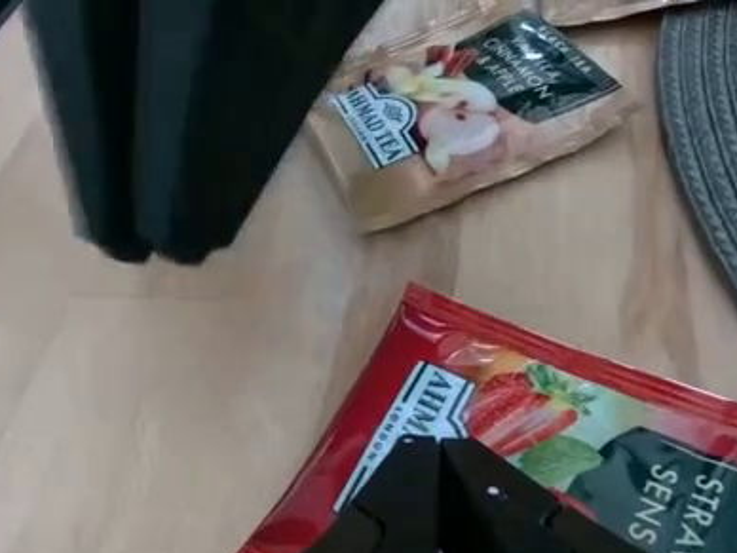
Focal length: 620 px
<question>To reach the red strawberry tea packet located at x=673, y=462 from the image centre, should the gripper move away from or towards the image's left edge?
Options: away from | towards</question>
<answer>away from</answer>
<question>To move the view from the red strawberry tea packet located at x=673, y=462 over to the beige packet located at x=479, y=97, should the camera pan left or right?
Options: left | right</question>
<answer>left</answer>
